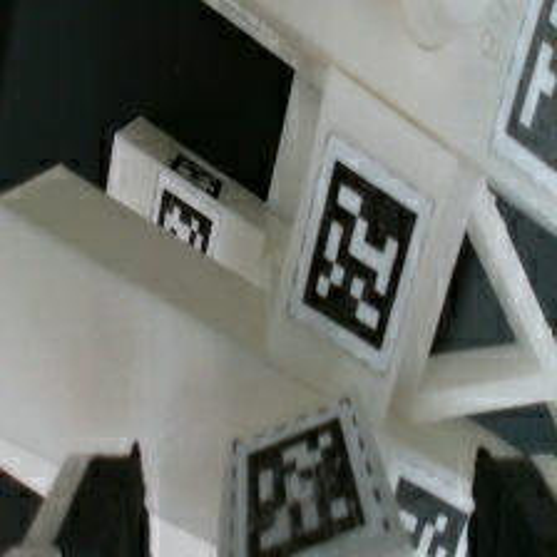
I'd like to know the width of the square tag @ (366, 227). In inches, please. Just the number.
1.0
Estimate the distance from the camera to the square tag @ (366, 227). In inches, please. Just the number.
3.4
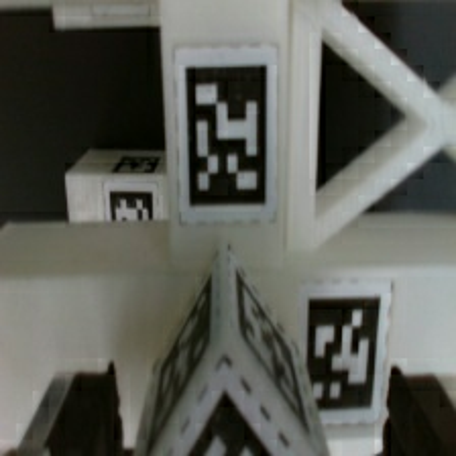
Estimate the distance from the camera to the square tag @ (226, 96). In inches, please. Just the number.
3.1
